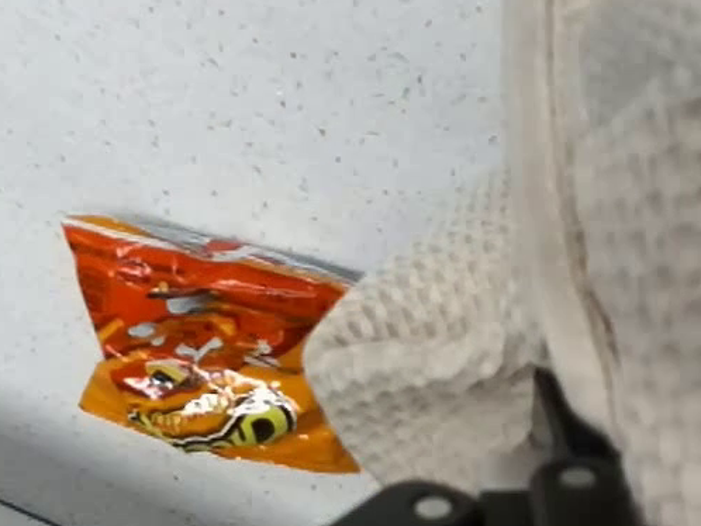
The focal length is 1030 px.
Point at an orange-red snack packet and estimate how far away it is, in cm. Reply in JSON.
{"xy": [206, 307], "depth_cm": 38.5}
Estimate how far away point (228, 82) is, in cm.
37.9
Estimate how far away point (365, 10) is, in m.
0.350
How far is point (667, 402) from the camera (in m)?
0.125
